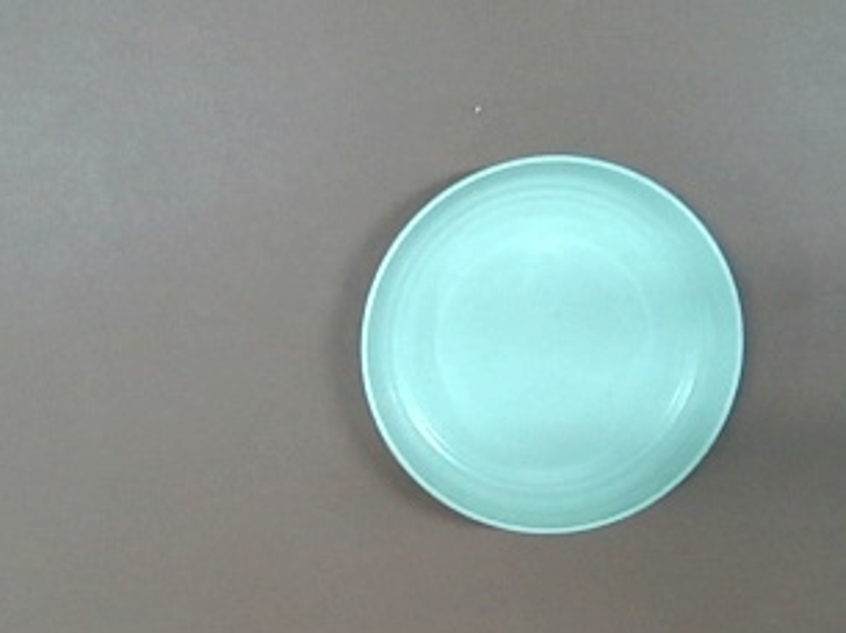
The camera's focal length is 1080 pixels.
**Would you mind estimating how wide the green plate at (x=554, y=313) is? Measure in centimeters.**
~18.4 cm

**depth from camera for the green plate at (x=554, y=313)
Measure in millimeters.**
~536 mm

